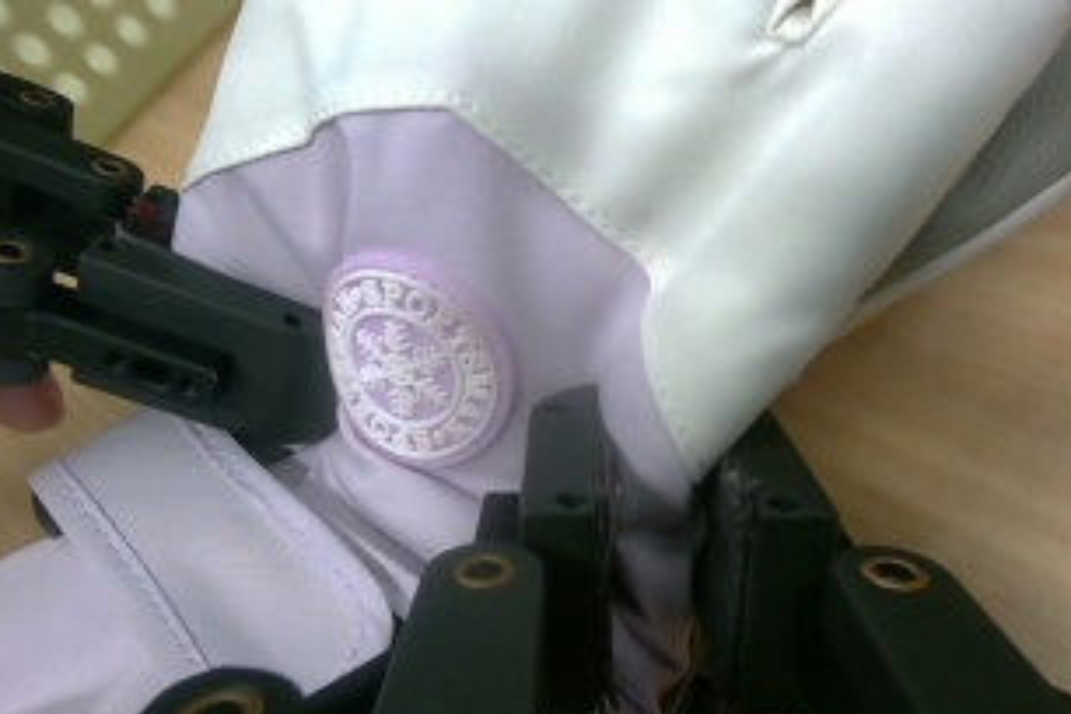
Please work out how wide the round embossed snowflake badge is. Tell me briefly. Around 23 mm across.
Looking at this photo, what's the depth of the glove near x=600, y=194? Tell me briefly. 87 mm.
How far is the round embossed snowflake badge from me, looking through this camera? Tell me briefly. About 98 mm.
